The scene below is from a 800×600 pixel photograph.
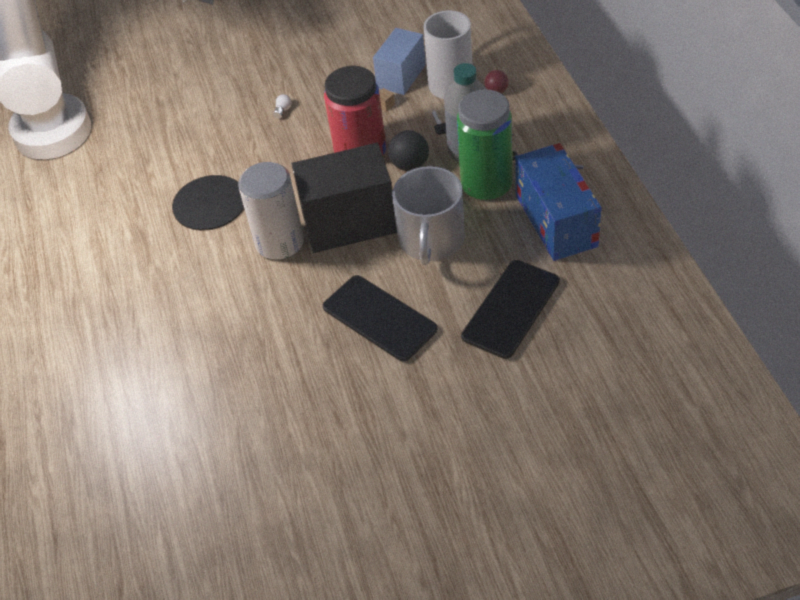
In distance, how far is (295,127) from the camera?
5.393 ft

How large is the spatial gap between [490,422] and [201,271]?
0.45m

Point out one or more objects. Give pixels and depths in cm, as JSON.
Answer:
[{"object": "block", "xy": [387, 99], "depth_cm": 163.6}, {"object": "box", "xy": [557, 201], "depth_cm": 140.2}]

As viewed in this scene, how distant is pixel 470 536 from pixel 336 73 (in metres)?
0.66

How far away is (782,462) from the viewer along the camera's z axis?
1.23 metres

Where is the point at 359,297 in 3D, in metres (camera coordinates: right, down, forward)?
(-0.051, -0.003, 1.419)

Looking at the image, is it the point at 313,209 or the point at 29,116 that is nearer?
the point at 313,209

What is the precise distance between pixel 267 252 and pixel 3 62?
459mm

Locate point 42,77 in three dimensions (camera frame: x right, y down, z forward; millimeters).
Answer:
(-493, -307, 1548)

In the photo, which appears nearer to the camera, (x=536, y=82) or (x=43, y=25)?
(x=536, y=82)

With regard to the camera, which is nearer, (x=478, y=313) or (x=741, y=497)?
(x=741, y=497)

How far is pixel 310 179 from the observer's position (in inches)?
56.40

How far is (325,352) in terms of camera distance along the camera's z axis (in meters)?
1.38

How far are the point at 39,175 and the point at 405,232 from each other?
571mm

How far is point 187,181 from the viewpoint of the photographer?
159.1cm

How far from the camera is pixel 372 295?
141.9 cm

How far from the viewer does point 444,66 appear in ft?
5.27

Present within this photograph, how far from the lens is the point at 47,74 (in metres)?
1.55
